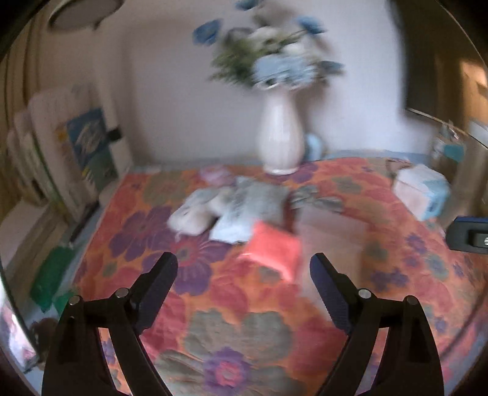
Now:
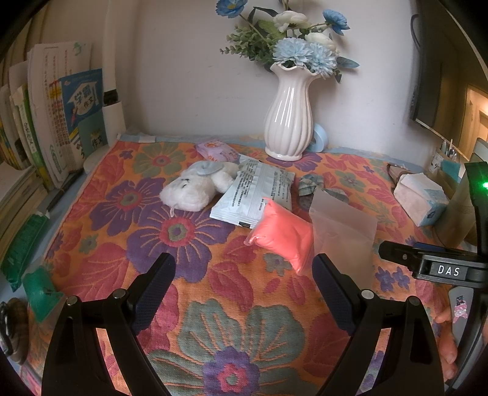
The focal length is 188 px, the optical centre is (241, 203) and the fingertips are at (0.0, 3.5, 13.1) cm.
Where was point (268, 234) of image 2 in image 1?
[255, 251]
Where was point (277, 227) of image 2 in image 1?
[263, 244]
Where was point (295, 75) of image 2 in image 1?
[278, 91]
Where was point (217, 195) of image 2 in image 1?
[216, 218]
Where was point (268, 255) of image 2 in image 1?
[260, 268]
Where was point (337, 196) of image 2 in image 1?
[329, 204]
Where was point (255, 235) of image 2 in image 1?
[244, 253]
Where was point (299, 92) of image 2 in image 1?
[285, 106]
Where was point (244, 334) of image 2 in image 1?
[239, 336]
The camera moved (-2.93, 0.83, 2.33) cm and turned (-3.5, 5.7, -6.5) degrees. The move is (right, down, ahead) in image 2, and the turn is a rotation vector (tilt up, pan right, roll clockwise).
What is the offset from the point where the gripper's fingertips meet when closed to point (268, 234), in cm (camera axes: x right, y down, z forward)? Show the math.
Match in image 1: (255, 251)
Lens distortion: small
Without the rotation = (255, 251) rotated by (3.5, -5.7, 6.5) degrees = (231, 239)
Disparity in x = 231 − 268 = -37 px
Pixels from centre = 231 − 241 = -10 px
Depth = (focal length × move right − pixels from centre × move ahead) / disparity = (188 × (-2.93) − (-10) × 2.33) / (-37) = (-550.84 − (-23.3)) / (-37) = -527.54 / (-37) = 14.3 cm
Right of the camera = (x − centre x) × depth / focal length = (268 − 241) × 14.3 / 188 = 2.1 cm
Down from the camera = (y − centre y) × depth / focal length = (234 − 203) × 14.3 / 188 = 2.4 cm
Offset = (right, down, depth) − fingertips = (2.1, 2.4, 14.3) − (0.0, 3.5, 13.1) = (2.1, -1.1, 1.2) cm
Between the fingers? maybe
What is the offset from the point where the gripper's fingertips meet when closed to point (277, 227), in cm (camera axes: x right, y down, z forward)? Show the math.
Match in image 1: (263, 244)
Lens distortion: small
Without the rotation = (263, 244) rotated by (3.5, -5.7, 6.5) degrees = (240, 233)
Disparity in x = 240 − 277 = -37 px
Pixels from centre = 240 − 241 = -1 px
Depth = (focal length × move right − pixels from centre × move ahead) / disparity = (188 × (-2.93) − (-1) × 2.33) / (-37) = (-550.84 − (-2.33)) / (-37) = -548.51 / (-37) = 14.8 cm
Right of the camera = (x − centre x) × depth / focal length = (277 − 241) × 14.8 / 188 = 2.8 cm
Down from the camera = (y − centre y) × depth / focal length = (227 − 203) × 14.8 / 188 = 1.9 cm
Offset = (right, down, depth) − fingertips = (2.8, 1.9, 14.8) − (0.0, 3.5, 13.1) = (2.8, -1.6, 1.7) cm
Between the fingers? no
